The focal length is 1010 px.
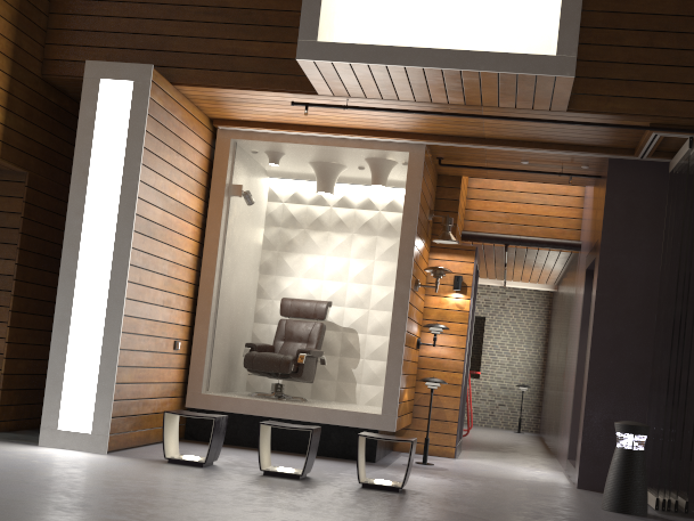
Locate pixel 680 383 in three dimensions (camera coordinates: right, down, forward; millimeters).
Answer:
(2623, 967, 7878)

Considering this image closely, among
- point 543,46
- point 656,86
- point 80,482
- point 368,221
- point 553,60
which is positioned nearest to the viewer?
point 80,482

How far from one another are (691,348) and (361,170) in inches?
160

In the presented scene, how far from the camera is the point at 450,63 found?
7.27 m

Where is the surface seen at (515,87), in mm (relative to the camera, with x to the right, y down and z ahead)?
(1247, -1276, 7530)

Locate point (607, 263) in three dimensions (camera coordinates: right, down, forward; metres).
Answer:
(2.39, 0.03, 9.23)

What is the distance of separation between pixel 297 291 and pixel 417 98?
12.0 ft

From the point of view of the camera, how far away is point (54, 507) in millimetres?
5171

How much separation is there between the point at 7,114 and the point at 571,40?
4467 mm

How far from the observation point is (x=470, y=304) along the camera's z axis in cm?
1095

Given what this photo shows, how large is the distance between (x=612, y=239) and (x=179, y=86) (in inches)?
161

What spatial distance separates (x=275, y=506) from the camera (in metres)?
6.02

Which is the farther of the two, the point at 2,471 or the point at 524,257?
the point at 524,257

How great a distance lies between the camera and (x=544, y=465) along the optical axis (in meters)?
11.2

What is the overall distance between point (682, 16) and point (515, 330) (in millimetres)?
11051

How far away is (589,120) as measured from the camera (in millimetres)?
8217

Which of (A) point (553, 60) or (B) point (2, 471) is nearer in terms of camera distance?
(B) point (2, 471)

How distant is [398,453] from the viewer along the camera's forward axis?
10.7 metres

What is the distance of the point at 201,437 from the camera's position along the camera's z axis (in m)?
9.66

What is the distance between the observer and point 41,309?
29.9 feet

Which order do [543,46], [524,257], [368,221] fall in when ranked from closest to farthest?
[543,46] < [368,221] < [524,257]

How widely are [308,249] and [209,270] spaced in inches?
72.4
